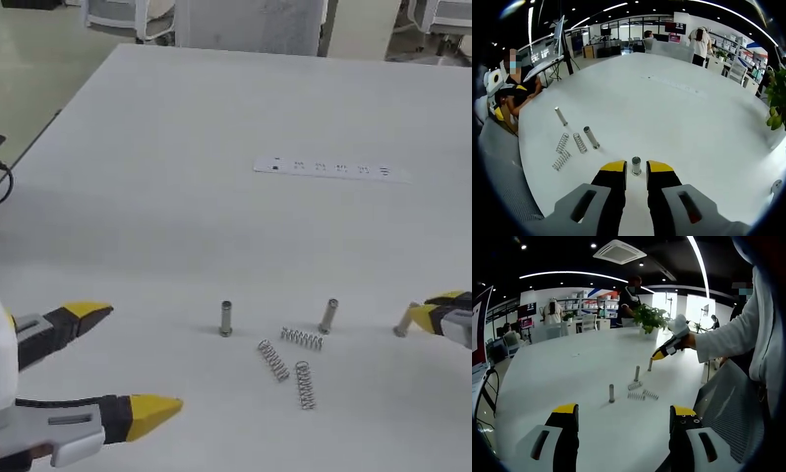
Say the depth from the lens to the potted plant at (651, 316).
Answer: approximately 0.801m
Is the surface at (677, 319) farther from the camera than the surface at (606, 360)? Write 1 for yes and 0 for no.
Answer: 0
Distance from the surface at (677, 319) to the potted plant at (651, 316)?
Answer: approximately 0.533m
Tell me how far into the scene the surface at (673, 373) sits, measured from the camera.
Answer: approximately 0.422m
